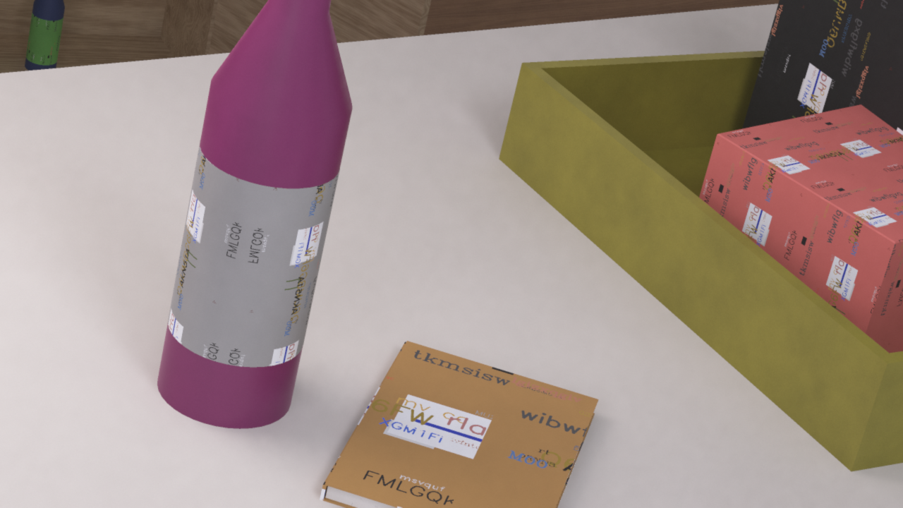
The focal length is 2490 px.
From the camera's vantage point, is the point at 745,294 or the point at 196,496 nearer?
the point at 196,496

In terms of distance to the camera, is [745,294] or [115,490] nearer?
[115,490]

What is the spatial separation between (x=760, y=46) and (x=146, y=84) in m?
0.567

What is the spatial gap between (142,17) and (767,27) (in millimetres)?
1937

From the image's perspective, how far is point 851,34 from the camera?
171.0cm

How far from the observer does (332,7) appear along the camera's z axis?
11.546 ft

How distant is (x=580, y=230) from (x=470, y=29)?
8.438 ft

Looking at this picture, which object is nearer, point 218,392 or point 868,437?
point 218,392

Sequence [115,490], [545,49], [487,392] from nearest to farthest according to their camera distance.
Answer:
[115,490], [487,392], [545,49]

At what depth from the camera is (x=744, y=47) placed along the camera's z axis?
6.700ft

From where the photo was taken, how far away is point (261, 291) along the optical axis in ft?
4.355

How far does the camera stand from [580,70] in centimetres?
173.5

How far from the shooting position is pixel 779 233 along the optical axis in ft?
5.201

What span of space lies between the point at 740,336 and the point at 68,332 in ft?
1.364

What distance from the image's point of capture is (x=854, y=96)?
171.1 cm

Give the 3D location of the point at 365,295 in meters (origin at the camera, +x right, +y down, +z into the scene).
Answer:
(-0.053, 0.025, 1.533)

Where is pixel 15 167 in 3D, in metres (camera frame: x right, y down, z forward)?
(-0.278, -0.055, 1.586)

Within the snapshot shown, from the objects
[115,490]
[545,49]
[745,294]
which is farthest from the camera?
[545,49]

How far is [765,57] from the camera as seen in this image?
1790 millimetres

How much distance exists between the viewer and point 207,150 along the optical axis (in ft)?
4.298

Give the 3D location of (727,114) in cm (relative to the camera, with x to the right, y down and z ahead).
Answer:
(20.4, -10.3, 183.3)

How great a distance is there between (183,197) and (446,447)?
315 millimetres

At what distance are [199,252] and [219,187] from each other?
4.3 cm
